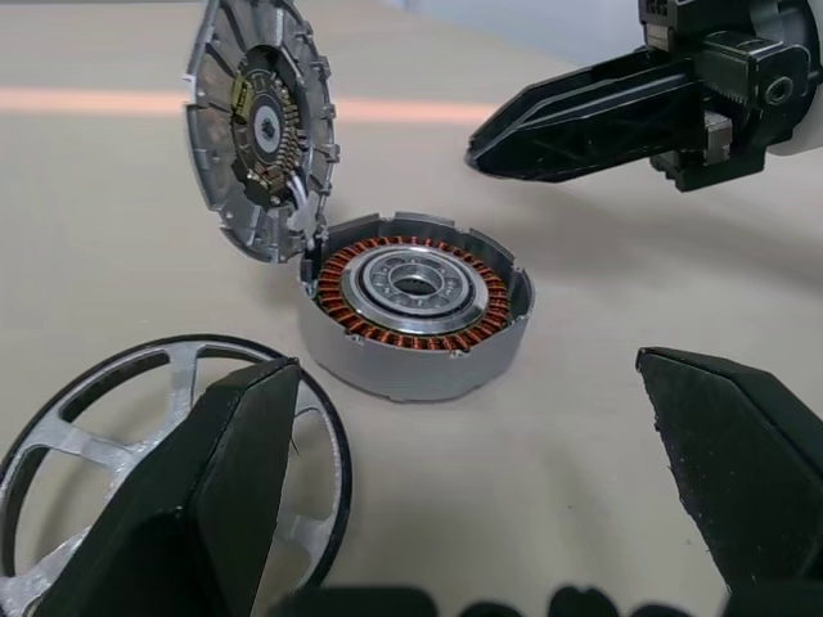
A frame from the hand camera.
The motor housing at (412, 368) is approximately 0.077 m in width.
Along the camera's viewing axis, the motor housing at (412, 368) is 0.168 m out.
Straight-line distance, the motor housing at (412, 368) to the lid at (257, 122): 0.092 m.
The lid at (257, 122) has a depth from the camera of 0.157 m.
